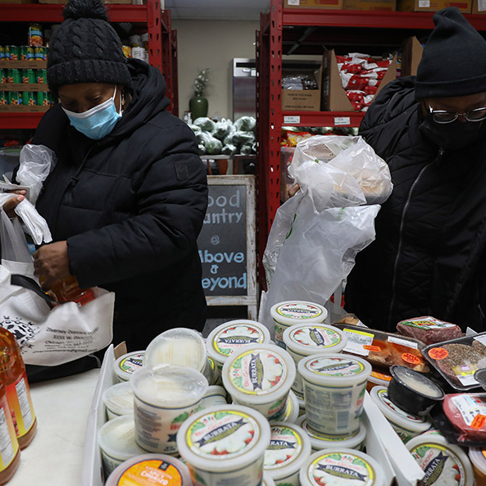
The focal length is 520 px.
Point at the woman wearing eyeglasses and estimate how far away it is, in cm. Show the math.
Position in the image: (461, 197)
Edges: (451, 8), (468, 325)
Size in pixels = √((468 - 451)² + (325 - 8)²) = 317 px
True size ≈ 87.1 cm
Depth = focal length · true size / size in pixels = 520 · 87.1 / 317 = 142.9 cm
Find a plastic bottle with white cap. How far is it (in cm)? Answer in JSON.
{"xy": [6, 367], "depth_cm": 94.0}
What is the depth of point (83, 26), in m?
1.339
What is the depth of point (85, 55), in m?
1.307
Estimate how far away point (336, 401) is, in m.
0.895
